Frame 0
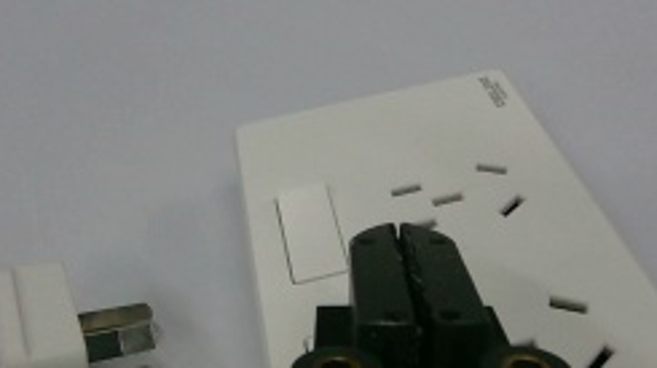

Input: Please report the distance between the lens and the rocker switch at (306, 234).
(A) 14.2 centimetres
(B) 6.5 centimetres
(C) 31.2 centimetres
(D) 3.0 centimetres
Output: (A)
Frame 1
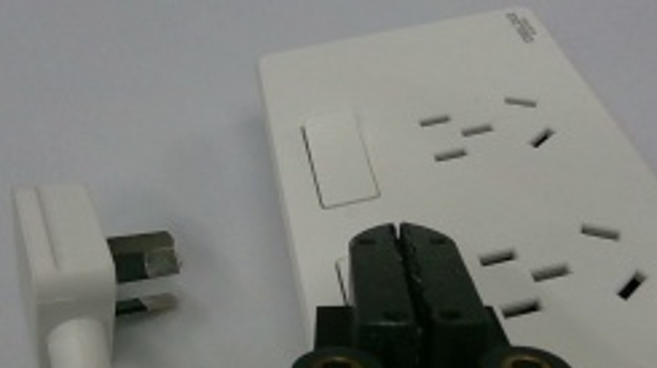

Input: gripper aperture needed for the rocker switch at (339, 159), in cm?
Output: 1.3 centimetres
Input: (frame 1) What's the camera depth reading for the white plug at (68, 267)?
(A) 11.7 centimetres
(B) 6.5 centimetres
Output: (A)
